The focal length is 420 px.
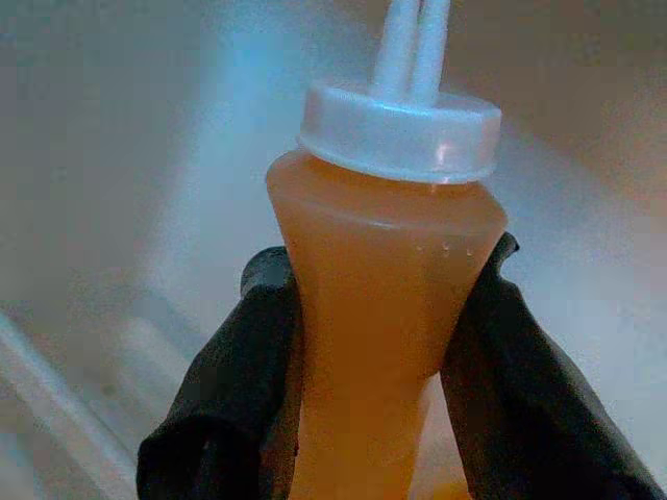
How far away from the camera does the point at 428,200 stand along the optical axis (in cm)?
6.3

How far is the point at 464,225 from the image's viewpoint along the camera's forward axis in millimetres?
61

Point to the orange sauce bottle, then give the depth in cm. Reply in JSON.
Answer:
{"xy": [380, 333], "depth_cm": 6.9}

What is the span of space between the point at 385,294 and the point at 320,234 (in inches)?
0.54

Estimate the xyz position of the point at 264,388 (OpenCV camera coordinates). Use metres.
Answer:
(-0.010, 0.019, 0.058)

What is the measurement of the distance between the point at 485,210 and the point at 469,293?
0.047ft

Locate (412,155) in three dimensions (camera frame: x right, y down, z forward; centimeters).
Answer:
(1.1, -1.3, 6.3)

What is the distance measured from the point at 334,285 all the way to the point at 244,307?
15 millimetres

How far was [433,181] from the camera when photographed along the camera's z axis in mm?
64

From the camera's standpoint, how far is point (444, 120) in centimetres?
6.0

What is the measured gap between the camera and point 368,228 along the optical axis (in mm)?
60

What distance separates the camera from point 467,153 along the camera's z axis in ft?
0.212

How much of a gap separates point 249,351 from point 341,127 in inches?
1.37

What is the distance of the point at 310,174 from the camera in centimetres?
6.5

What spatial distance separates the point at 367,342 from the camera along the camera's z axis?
2.78 inches
